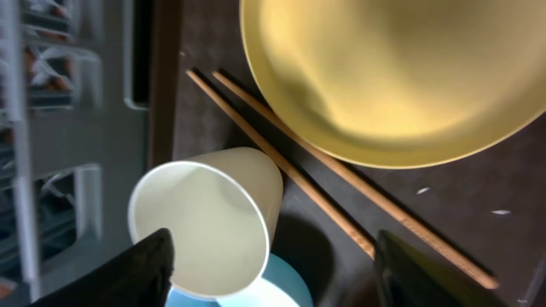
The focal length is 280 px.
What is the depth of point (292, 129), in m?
0.18
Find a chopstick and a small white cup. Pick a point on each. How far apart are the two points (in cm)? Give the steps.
Chopstick: at (448, 251), depth: about 18.7 cm
Small white cup: at (207, 196), depth: about 20.2 cm
Gap in the image plane: about 17.1 cm
Depth gap = 20.2 - 18.7 = 1.5 cm
Straight-line distance = sqrt(gap in the image plane^2 + depth gap^2) = sqrt(17.1^2 + 1.5^2) = 17.2 cm
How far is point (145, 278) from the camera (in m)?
0.08
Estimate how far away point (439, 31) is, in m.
0.16
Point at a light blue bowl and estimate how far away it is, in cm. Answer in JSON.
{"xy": [281, 275], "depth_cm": 19.3}
